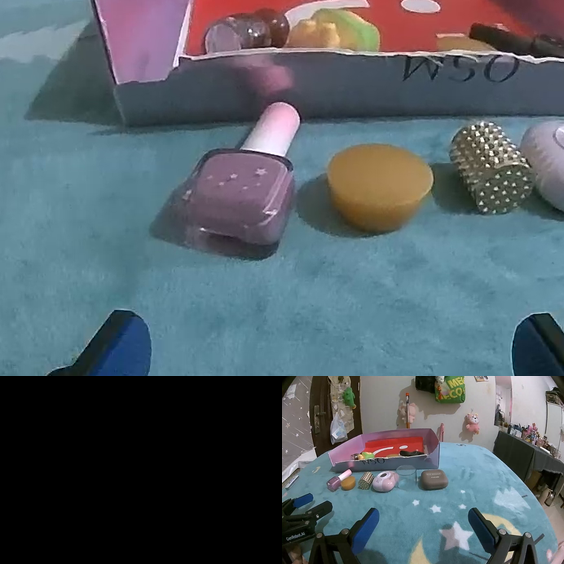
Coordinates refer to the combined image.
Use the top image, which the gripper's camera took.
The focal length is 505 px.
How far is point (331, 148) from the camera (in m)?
0.220
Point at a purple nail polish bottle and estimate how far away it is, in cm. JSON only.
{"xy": [242, 192], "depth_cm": 16.3}
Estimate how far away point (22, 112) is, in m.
0.231
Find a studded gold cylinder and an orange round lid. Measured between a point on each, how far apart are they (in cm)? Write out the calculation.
Studded gold cylinder: at (490, 168), depth ~ 18.0 cm
Orange round lid: at (380, 182), depth ~ 17.7 cm
Offset across the image ~ 4.2 cm
Depth offset = 18.0 - 17.7 = 0.3 cm
Distance = sqrt(offset across the image**2 + depth offset**2) = sqrt(4.2**2 + 0.3**2) = 4.2 cm
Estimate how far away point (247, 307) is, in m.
0.149
